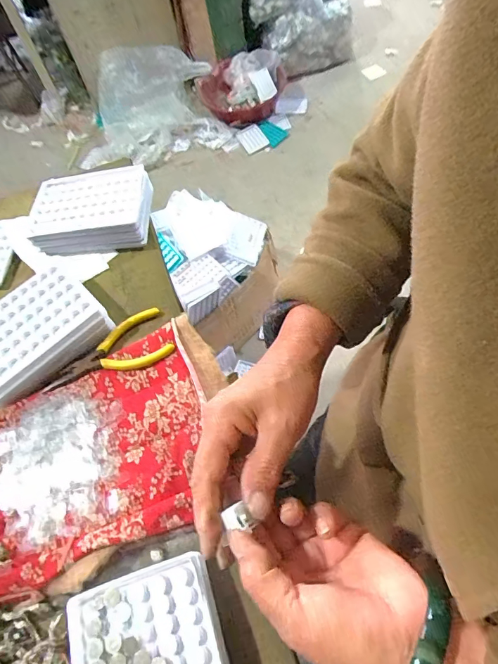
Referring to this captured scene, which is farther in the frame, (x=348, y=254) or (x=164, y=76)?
(x=164, y=76)

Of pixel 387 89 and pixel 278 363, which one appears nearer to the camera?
pixel 278 363

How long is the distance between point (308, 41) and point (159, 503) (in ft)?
6.178

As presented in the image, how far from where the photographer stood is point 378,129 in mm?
301

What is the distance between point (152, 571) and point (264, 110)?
1.724 meters

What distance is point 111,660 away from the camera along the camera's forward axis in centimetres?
25.7

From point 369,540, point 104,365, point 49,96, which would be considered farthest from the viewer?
point 49,96

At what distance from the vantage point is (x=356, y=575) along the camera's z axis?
0.798 ft

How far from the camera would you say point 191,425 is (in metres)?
0.341

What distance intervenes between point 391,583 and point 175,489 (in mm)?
167

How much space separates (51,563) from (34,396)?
14.0cm

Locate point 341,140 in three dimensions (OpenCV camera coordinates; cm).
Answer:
(36.2, -75.1, 157.8)

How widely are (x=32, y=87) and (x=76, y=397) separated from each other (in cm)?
188.5

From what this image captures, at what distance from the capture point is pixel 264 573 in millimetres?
221

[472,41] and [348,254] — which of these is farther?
[348,254]

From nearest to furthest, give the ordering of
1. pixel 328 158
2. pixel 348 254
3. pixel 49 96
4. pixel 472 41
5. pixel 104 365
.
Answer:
1. pixel 472 41
2. pixel 348 254
3. pixel 104 365
4. pixel 328 158
5. pixel 49 96

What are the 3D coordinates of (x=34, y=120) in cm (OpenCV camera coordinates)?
(-94.1, -92.5, 176.3)

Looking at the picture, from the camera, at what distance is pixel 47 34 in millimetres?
1804

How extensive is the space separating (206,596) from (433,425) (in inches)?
7.97

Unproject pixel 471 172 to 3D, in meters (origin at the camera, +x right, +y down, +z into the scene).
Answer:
(0.089, -0.064, 0.162)

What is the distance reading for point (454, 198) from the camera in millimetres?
167

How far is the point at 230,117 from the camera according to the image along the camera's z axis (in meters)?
1.613

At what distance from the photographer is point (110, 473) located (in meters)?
0.330
